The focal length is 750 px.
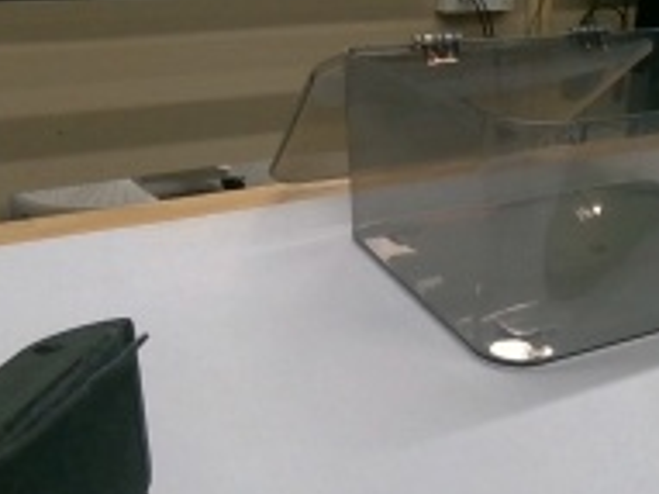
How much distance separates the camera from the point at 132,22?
54.88 inches

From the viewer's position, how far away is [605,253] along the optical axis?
279 mm

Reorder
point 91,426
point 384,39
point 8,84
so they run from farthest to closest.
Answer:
point 384,39, point 8,84, point 91,426

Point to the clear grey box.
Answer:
[622, 181]

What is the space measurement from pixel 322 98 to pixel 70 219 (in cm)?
19.8

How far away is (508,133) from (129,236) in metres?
0.249

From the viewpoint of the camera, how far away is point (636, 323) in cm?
29.9

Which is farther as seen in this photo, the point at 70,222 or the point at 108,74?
the point at 108,74

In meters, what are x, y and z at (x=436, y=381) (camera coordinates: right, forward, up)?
(0.042, 0.285, -0.052)

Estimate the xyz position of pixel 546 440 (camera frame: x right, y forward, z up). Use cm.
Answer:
(7.5, 24.7, -6.6)

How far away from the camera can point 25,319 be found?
0.345 m

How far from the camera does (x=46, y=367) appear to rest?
80mm

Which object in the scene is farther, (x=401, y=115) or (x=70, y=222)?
(x=70, y=222)

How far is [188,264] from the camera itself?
392 mm

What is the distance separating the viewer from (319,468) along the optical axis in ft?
0.795

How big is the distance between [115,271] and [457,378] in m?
0.191

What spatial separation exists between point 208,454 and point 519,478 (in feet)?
0.338

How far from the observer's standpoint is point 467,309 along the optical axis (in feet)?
0.963
